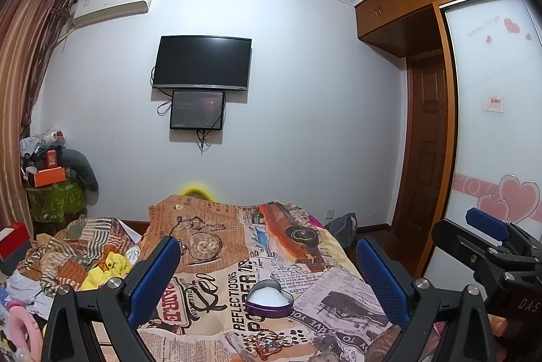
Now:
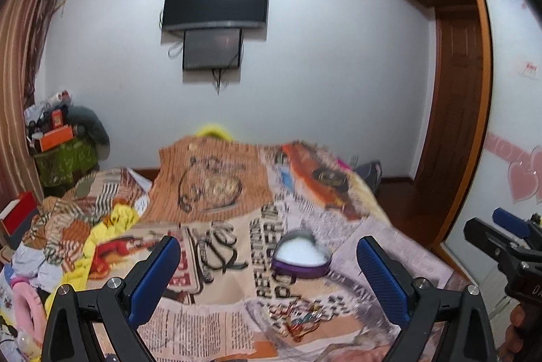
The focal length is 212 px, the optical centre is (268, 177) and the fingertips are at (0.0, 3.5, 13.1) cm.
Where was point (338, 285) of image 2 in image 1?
[299, 322]
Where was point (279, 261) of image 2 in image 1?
[252, 303]
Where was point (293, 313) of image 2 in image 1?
[262, 341]
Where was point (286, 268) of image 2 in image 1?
[258, 308]
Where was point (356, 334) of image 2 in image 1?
[311, 355]
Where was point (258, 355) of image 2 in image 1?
out of view
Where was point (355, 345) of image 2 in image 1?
out of view
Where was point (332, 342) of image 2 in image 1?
[291, 360]
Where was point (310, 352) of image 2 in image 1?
out of view
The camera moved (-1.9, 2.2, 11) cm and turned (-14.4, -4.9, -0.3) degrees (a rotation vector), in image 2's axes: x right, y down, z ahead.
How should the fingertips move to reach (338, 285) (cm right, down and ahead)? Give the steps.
Match in image 1: (299, 322)
Lens distortion: too large to triangulate
Estimated depth ≈ 29.8 cm
Right of the camera ≈ 11.3 cm
Down from the camera ≈ 17.5 cm
Offset = (right, down, depth) - fingertips = (11.3, 17.5, 29.8) - (0.0, 3.5, 13.1) = (11.3, 14.0, 16.7) cm
Would the fingertips close on that exact spot? no
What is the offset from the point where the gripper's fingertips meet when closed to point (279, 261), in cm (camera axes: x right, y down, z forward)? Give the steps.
Match in image 1: (252, 303)
Lens distortion: too large to triangulate
Estimated depth ≈ 32.0 cm
Right of the camera ≈ 1.7 cm
Down from the camera ≈ 13.3 cm
Offset = (right, down, depth) - fingertips = (1.7, 13.3, 32.0) - (0.0, 3.5, 13.1) = (1.7, 9.8, 18.9) cm
Would the fingertips close on that exact spot? no
